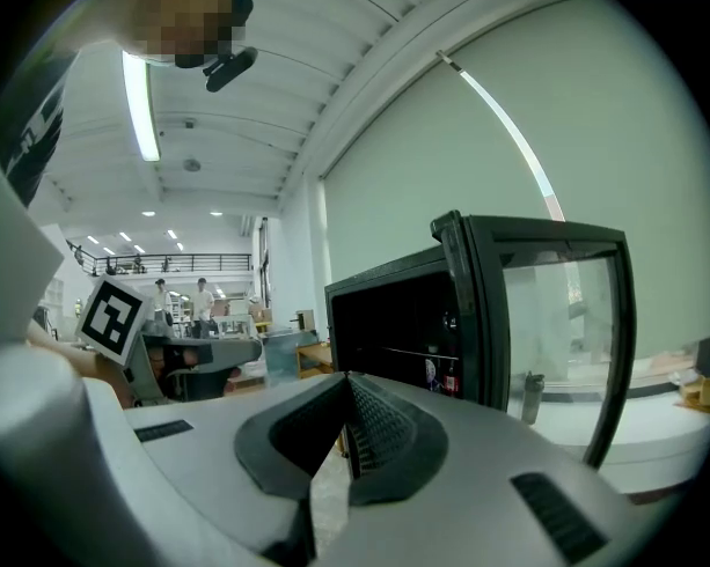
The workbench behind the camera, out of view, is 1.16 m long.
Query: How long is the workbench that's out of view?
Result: 1.16 m
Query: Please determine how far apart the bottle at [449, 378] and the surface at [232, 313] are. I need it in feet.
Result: 10.3ft
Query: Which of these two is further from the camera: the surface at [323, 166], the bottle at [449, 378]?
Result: The surface at [323, 166]
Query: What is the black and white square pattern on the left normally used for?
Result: It is a marker that a camera can detect to work out position and orientation.
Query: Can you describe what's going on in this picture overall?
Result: A grey gripper with dark, textured finger pads is in the foreground, facing a small black fridge-like cabinet with its glass door open. Behind it is a bright, white indoor space with ceiling lights, a railed upper level and a couple of people standing in the background. A card with a black and white square marker is on the left.
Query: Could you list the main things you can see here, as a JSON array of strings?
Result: ["gripper", "black cabinet with open glass door", "black and white marker", "ceiling lights", "railing", "people in the background", "pale green wall or blind"]
